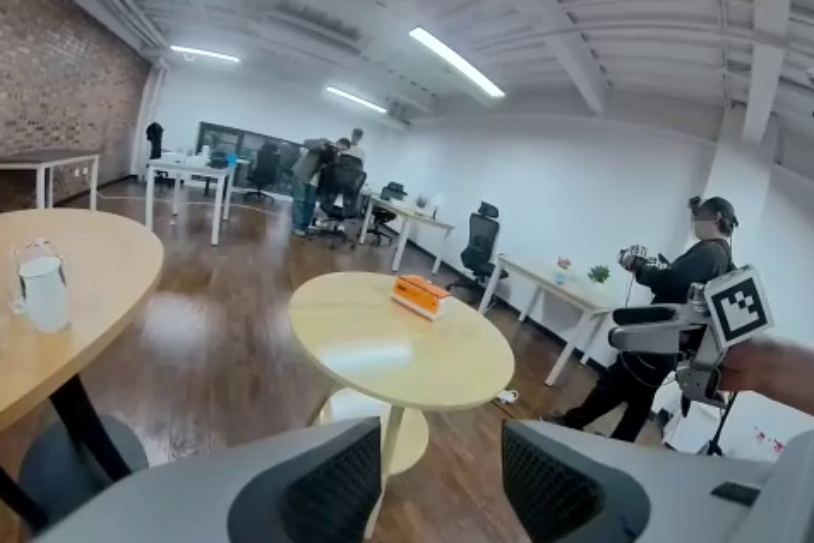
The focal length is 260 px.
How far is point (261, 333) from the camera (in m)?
1.366
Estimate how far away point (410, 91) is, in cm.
405.9
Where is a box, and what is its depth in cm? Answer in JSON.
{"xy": [418, 295], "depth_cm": 70.3}
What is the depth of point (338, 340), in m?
0.489
